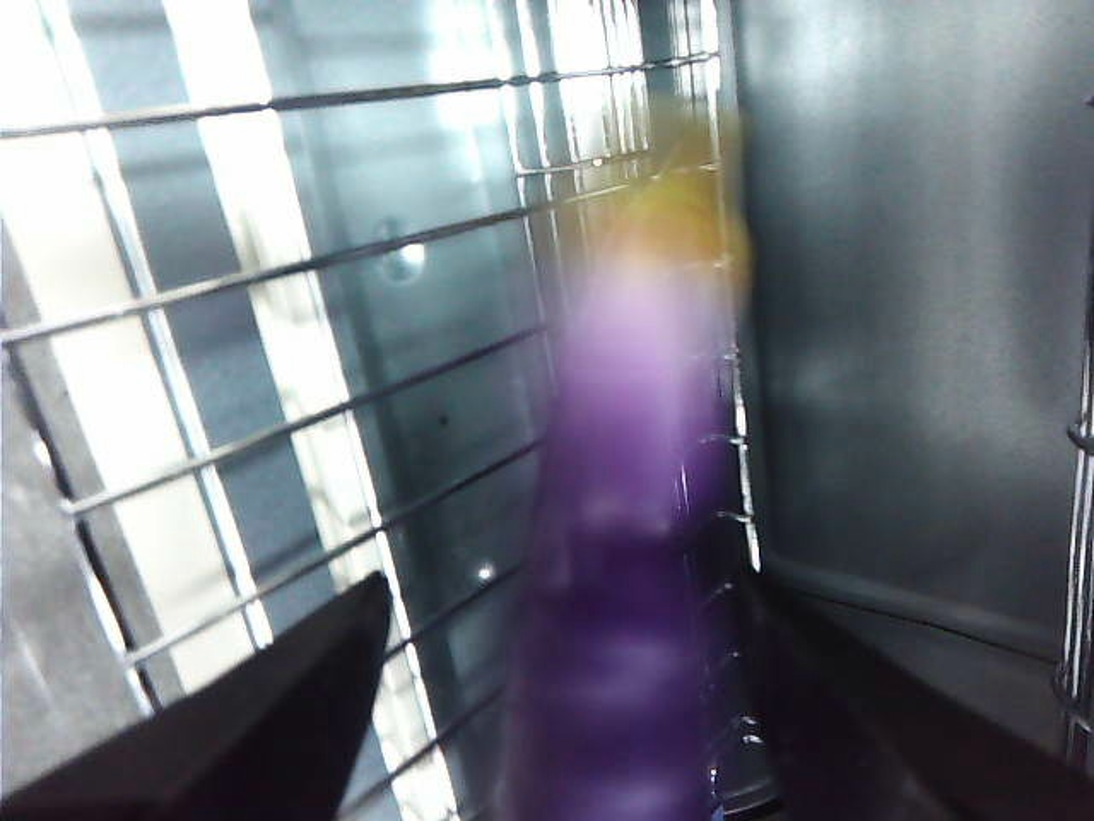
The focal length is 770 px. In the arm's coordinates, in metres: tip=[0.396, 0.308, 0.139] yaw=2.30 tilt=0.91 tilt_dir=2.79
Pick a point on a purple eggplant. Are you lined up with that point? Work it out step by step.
Purple eggplant: at (624, 650)
Going straight down, the gripper lands at: (248, 524)
Gap right in the picture ≈ 0.029 m
Gap up in the picture ≈ -0.018 m
Picture right, in the arm's axes = (cos(yaw), sin(yaw)) = (cos(2.30), sin(2.30)) = (-0.666, 0.746)
Picture up, in the arm's axes = (-sin(yaw), cos(yaw)) = (-0.746, -0.666)
Move = gap right · picture right + gap up · picture up = 0.029 · (-0.666, 0.746) + (-0.018) · (-0.746, -0.666) = (-0.006, 0.034) m
Goal = tip + move = (0.396, 0.308) + (-0.006, 0.034) = (0.390, 0.342) m
Length of the move = √((-0.006)² + 0.034²) = 0.035 m
Lined up (within 0.02 m)? 0.035 ≥ 0.02, so no
